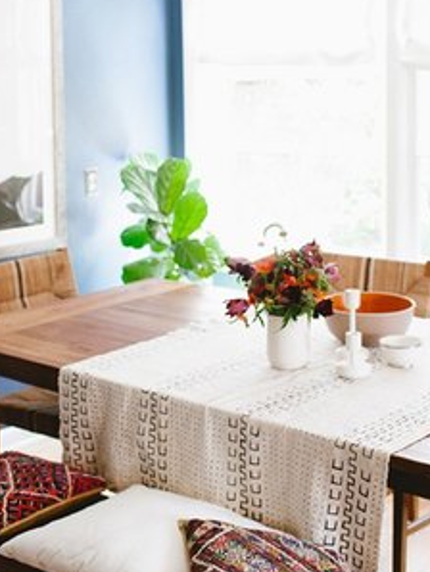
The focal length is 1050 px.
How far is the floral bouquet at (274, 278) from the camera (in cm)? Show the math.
Opposite edges: (228, 270), (335, 270)
Real span ~ 27.6 cm
Span in pixels = 335 - 228 = 107 px
Distance from the camera = focal length * real span / span in pixels = 1050 * 27.6 / 107 = 270.8 cm
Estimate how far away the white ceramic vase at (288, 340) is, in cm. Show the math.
Opposite edges: (289, 320), (289, 371)
Real span ~ 13.6 cm
Span in pixels = 371 - 320 = 51 px
Distance from the camera = focal length * real span / span in pixels = 1050 * 13.6 / 51 = 280.0 cm
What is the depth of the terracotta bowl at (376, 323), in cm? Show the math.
Opposite edges: (327, 317), (411, 321)
Real span ~ 23.4 cm
Span in pixels = sqrt((411 - 327)**2 + (321 - 317)**2) = 84 px
Distance from the camera = focal length * real span / span in pixels = 1050 * 23.4 / 84 = 292.5 cm
